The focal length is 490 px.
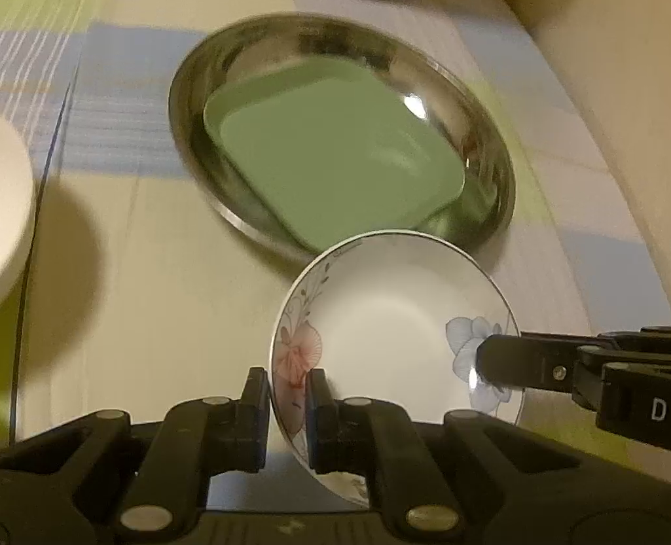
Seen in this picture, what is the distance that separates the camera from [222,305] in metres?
0.232

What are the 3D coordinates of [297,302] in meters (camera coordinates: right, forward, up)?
(-0.013, 0.168, -0.010)

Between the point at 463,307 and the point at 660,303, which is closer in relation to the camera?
the point at 463,307

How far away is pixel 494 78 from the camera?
1.374 feet

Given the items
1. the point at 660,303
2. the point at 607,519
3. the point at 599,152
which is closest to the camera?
the point at 607,519

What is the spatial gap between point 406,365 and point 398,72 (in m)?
0.228

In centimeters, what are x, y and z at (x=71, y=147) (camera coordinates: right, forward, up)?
(-15.1, 24.6, 7.2)

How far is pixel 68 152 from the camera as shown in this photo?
0.800 ft

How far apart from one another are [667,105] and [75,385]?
1.618ft

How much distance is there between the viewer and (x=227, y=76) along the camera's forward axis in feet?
0.915

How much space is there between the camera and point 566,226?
0.347 metres

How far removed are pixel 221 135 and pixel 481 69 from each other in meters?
0.274

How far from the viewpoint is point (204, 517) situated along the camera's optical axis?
60 mm

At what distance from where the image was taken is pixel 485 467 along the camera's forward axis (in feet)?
0.248

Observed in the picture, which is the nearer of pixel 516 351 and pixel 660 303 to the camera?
pixel 516 351

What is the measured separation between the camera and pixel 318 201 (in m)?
0.276

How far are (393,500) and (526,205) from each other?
1.038ft

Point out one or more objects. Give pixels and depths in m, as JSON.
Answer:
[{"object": "round steel plate", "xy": [489, 154], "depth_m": 0.301}, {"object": "square green plate", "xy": [334, 167], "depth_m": 0.292}]
